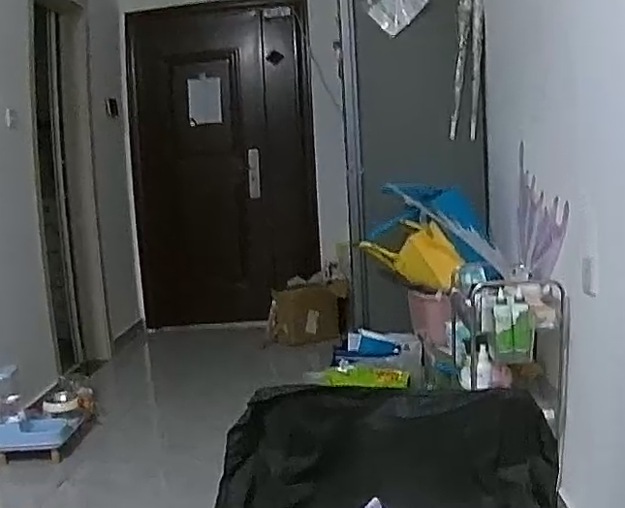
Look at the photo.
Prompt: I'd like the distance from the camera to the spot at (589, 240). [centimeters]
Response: The depth is 161.6 cm.

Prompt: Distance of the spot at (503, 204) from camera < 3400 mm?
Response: Yes.

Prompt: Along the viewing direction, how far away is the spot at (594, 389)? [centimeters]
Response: Depth: 158.6 cm.

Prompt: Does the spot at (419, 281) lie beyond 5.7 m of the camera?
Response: No.

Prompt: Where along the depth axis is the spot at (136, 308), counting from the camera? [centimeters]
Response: The camera is 468.7 cm from the spot at (136, 308).

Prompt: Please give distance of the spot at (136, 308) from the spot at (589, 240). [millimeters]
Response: The distance is about 3587 mm.

